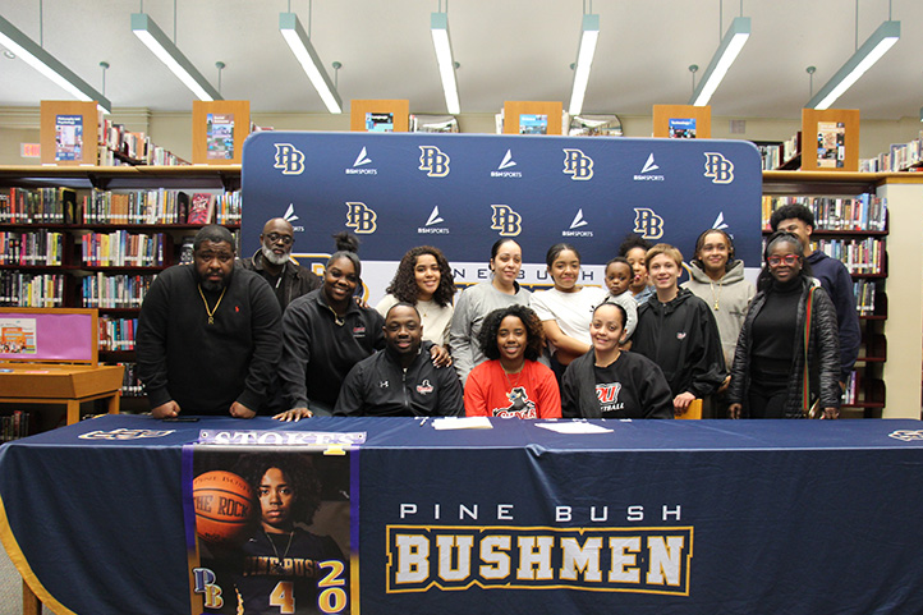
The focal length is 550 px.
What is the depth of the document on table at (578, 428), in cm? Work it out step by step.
Opposite edges: (534, 424), (613, 430)
Actual size ≈ 27.1 cm
Apparent size = sqrt((613 - 534)^2 + (430 - 424)^2) = 79 px
Depth = focal length * actual size / apparent size = 550 * 27.1 / 79 = 188.7 cm
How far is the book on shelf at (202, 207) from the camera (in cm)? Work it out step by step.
Opposite edges: (201, 192), (201, 225)
Actual size ≈ 27.7 cm
Apparent size = 225 - 192 = 33 px
Depth = focal length * actual size / apparent size = 550 * 27.7 / 33 = 461.7 cm
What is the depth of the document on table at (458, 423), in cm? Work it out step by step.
Opposite edges: (431, 424), (491, 422)
Actual size ≈ 20.8 cm
Apparent size = sqrt((491 - 431)^2 + (424 - 422)^2) = 60 px
Depth = focal length * actual size / apparent size = 550 * 20.8 / 60 = 190.7 cm
